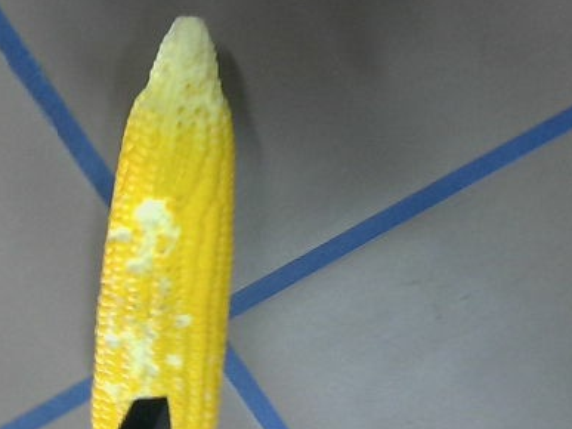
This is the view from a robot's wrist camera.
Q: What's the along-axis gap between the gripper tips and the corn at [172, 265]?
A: ~9.9 centimetres.
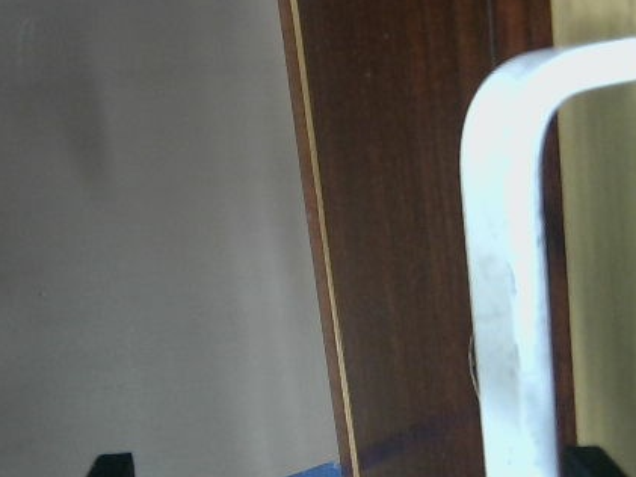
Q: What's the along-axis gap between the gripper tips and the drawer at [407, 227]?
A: ~6.1 centimetres.
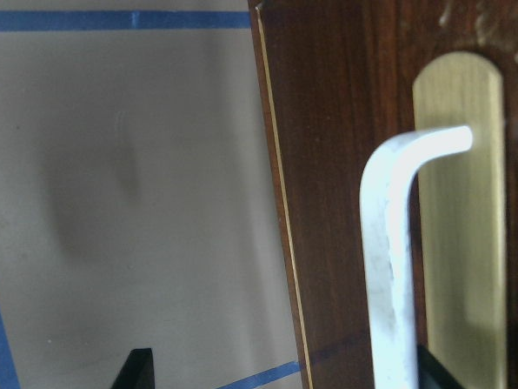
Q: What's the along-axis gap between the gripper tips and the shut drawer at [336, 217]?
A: ~4.7 centimetres.
